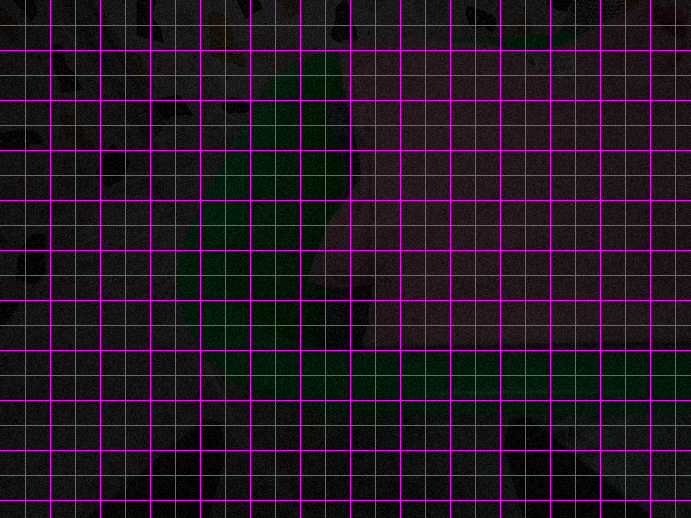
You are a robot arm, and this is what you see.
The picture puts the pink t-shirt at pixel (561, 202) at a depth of 5.4 in.
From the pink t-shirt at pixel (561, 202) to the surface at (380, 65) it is 5.7 in.
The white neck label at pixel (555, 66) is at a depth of 7.8 in.
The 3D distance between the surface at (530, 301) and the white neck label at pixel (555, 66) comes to 7.9 in.
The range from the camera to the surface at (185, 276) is 4.0 in.
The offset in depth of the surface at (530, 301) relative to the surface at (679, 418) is -1.9 in.
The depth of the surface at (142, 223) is 11.2 in.
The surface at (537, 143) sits 7.0 in from the camera.
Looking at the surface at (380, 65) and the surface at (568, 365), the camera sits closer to the surface at (568, 365).
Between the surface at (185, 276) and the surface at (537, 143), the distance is 8.1 in.
